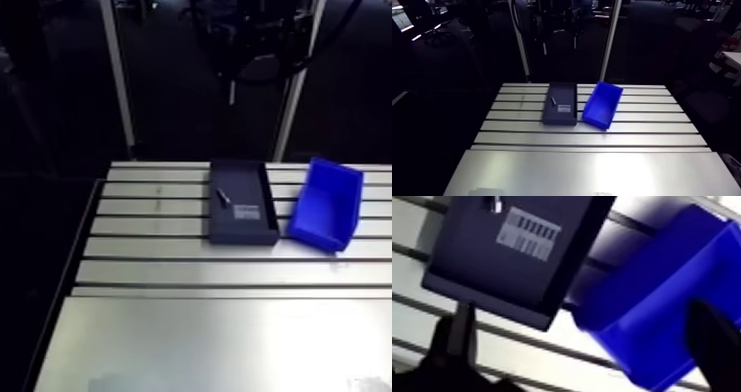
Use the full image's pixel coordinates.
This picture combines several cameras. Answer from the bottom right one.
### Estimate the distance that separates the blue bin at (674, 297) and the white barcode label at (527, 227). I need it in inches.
6.9 inches.

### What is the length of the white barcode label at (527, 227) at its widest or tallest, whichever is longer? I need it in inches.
2.0 inches.

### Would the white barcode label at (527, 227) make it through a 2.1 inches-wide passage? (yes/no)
Yes.

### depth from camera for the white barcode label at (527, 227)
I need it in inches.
15.2 inches.

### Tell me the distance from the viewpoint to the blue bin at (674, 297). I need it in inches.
16.8 inches.

